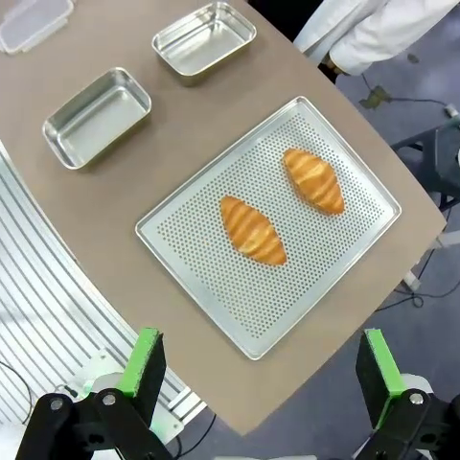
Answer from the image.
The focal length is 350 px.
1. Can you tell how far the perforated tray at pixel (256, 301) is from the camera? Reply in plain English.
The perforated tray at pixel (256, 301) sits 58.9 cm from the camera.
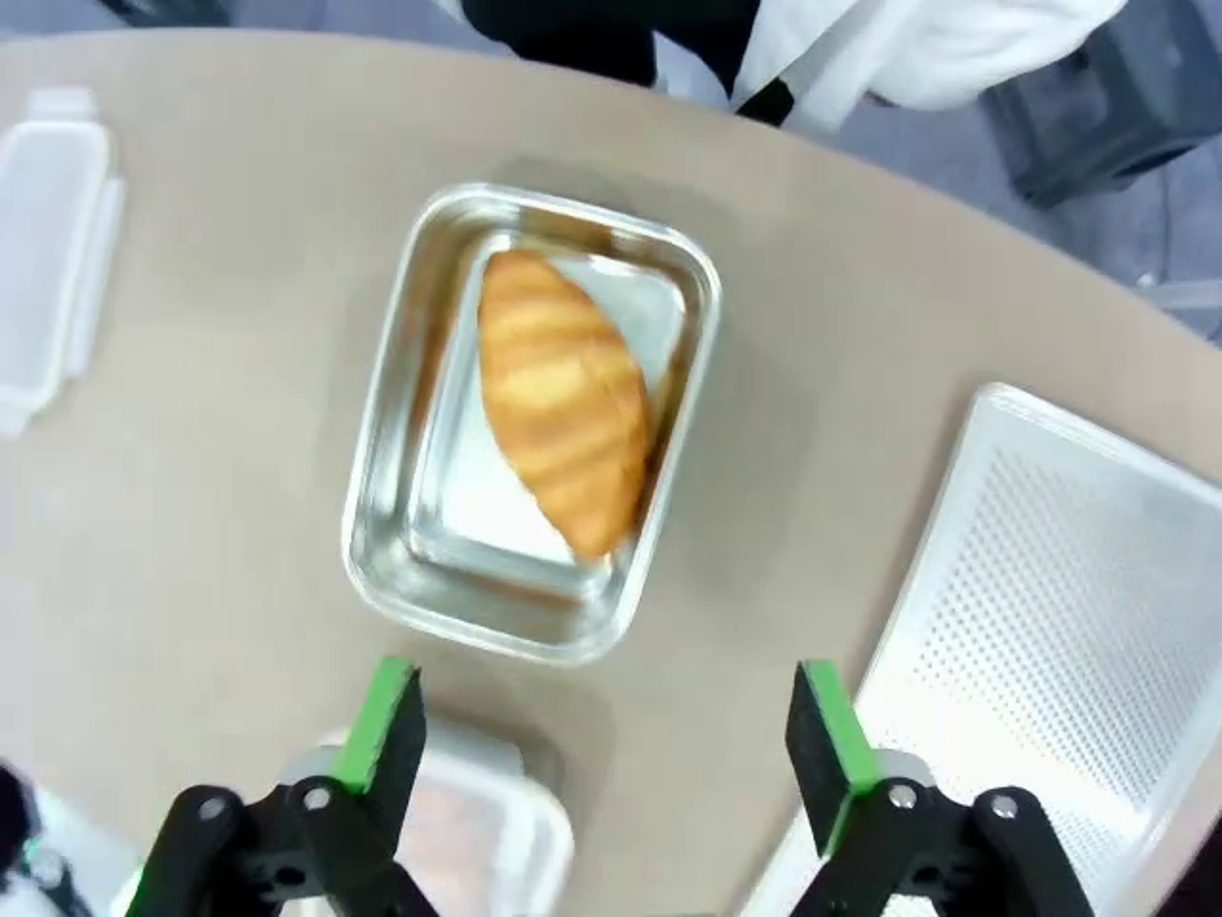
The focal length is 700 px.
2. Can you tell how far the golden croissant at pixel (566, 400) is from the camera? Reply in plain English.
The golden croissant at pixel (566, 400) sits 27.2 cm from the camera.
